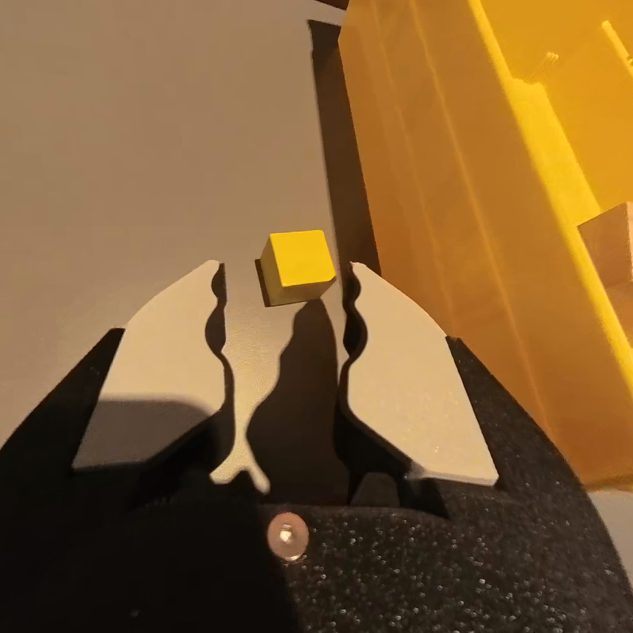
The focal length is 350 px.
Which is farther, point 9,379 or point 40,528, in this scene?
point 9,379

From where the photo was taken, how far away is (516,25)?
0.25 m

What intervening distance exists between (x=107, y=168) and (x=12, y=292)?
7.1cm

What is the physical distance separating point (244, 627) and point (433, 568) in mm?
24

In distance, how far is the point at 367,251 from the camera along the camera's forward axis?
0.19 metres

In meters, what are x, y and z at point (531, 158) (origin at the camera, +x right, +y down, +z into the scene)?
(0.055, -0.042, 0.094)

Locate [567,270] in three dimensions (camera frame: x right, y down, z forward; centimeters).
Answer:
(5.8, -1.1, 8.7)

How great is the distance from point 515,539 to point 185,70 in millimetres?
246

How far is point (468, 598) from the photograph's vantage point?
4.8 cm

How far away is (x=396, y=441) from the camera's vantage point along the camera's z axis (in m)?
0.07

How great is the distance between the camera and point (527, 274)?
0.10m

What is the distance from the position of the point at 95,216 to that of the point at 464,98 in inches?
6.13

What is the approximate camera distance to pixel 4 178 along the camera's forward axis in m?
0.14

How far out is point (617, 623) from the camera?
0.169 ft

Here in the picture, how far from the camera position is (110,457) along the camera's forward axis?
61 mm

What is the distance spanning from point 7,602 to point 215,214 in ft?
0.50

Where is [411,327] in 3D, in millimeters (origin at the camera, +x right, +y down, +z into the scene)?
(24, 2, 95)

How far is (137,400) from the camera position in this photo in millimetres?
70

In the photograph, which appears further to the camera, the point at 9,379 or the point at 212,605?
the point at 9,379

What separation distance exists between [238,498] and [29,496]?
0.309ft
